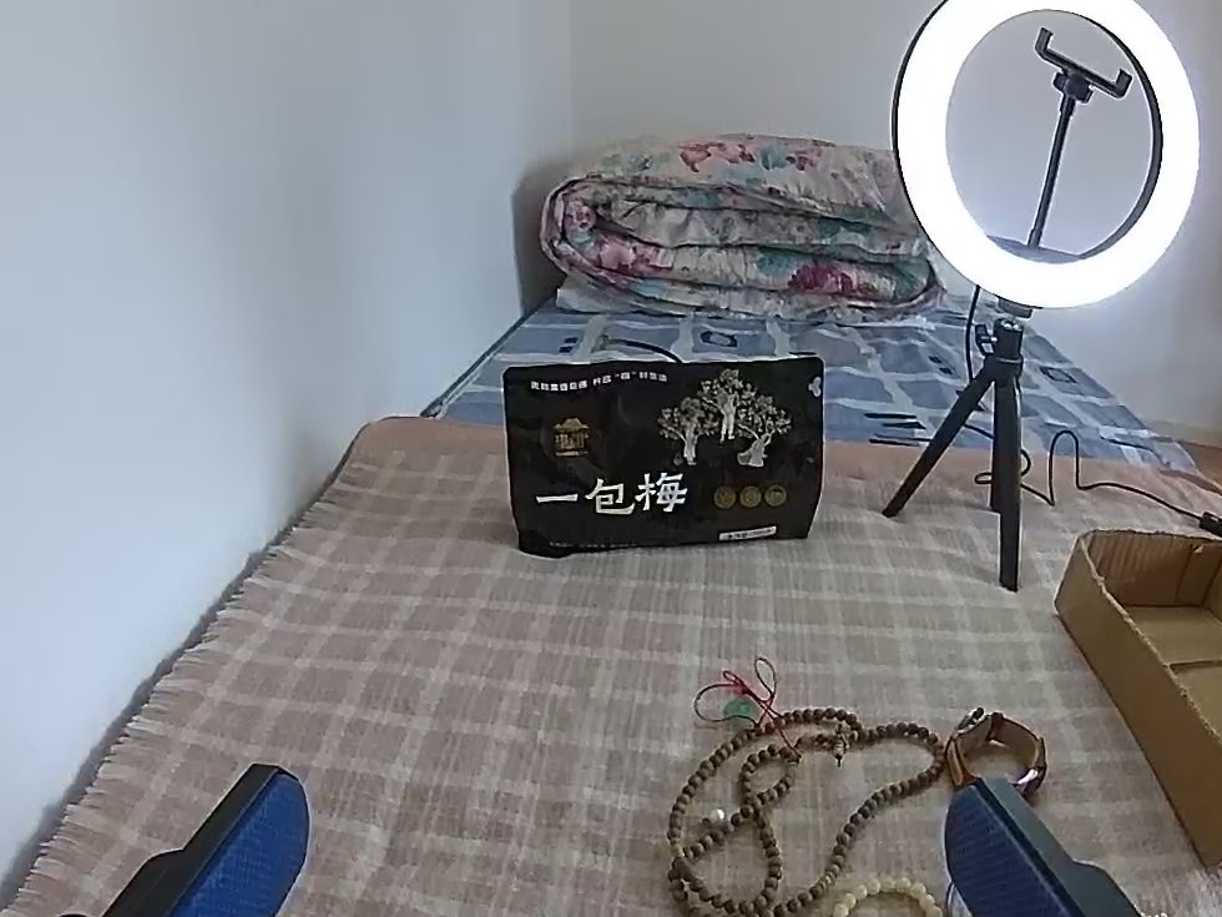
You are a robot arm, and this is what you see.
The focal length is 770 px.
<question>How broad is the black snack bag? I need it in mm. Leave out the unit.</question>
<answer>137</answer>
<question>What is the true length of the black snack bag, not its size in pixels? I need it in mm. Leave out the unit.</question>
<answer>232</answer>
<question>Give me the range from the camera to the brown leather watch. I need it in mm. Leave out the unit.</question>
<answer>386</answer>
